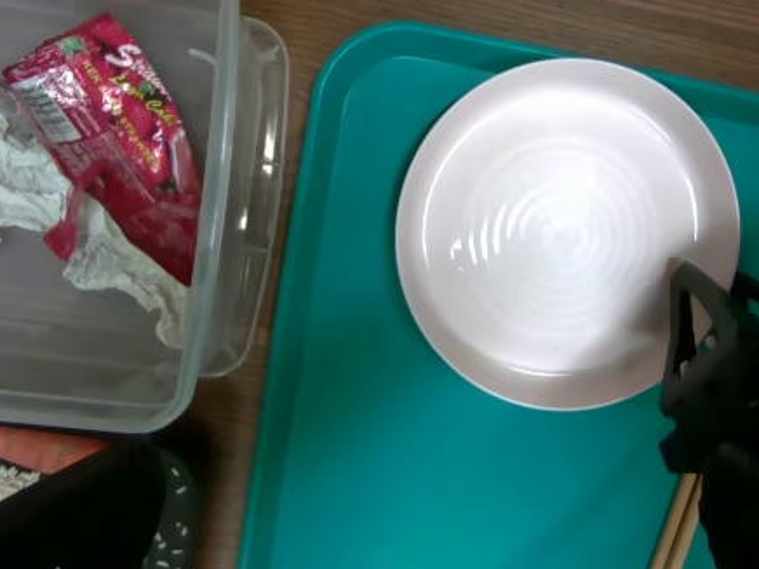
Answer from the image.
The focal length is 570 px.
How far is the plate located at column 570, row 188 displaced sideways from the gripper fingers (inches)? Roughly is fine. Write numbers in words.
right three inches
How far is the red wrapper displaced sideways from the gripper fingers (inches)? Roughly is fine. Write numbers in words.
left seven inches
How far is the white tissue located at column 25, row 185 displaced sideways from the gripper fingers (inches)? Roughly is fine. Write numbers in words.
left eight inches
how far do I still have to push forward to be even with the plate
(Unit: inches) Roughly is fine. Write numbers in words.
nine inches
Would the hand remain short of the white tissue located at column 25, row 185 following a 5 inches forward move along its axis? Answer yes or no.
yes
